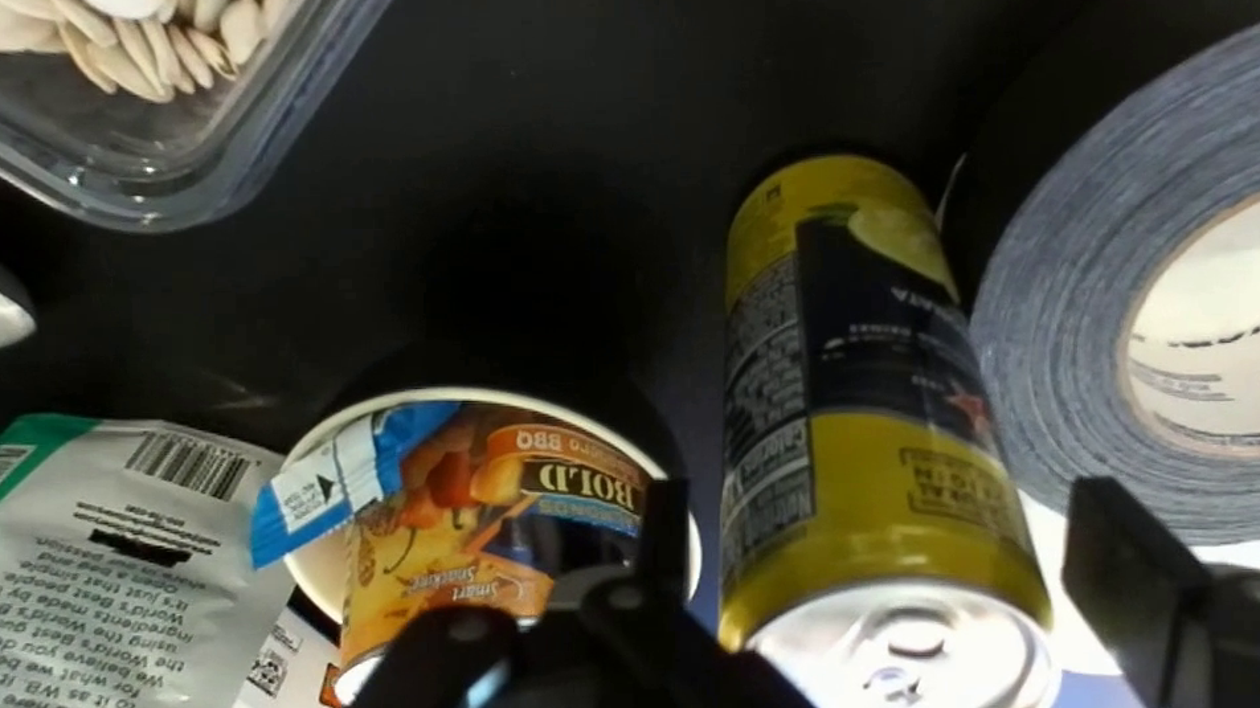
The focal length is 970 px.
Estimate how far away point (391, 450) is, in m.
0.213
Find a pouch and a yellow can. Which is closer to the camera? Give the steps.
Pouch: at (25, 674), depth ~ 24.6 cm
Yellow can: at (886, 461), depth ~ 15.9 cm
Comparison: 15.9 < 24.6
Closer to the camera: yellow can
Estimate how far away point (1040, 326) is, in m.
0.235
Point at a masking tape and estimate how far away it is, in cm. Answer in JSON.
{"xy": [1074, 331], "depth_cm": 23.5}
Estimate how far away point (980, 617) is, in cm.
14.6
